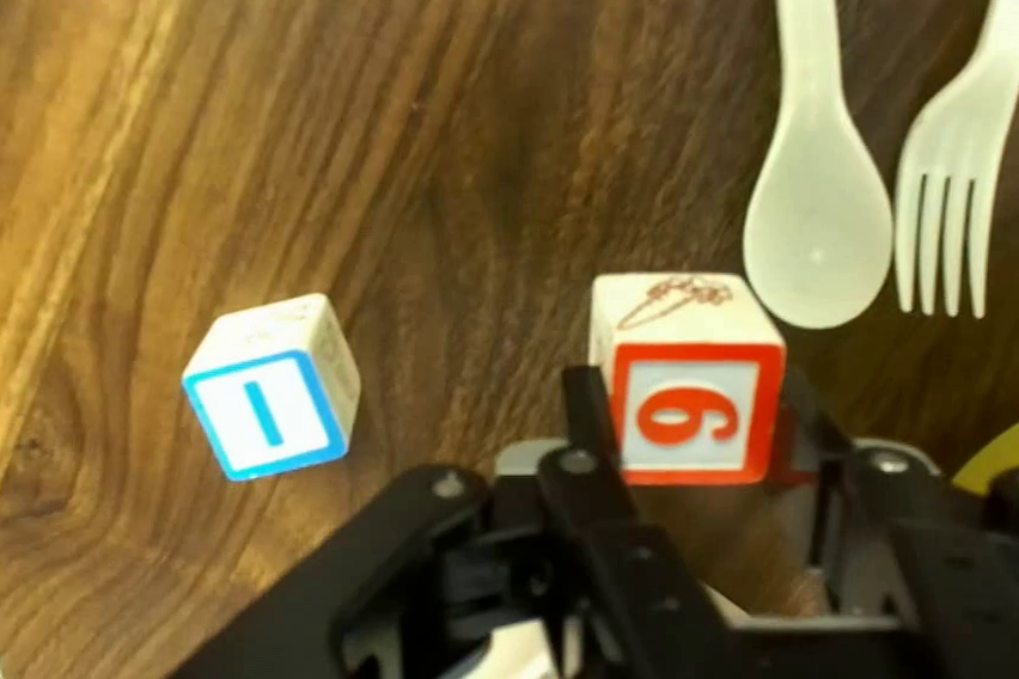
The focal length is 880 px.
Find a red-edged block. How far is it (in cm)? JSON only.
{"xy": [685, 377], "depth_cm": 15.3}
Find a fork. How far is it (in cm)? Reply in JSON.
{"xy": [956, 160], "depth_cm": 21.3}
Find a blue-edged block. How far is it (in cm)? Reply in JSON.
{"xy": [266, 417], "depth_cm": 19.6}
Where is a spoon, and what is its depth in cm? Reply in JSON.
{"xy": [818, 219], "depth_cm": 21.2}
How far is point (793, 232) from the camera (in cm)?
21.3
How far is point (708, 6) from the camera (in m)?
0.198
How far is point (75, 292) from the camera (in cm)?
21.3
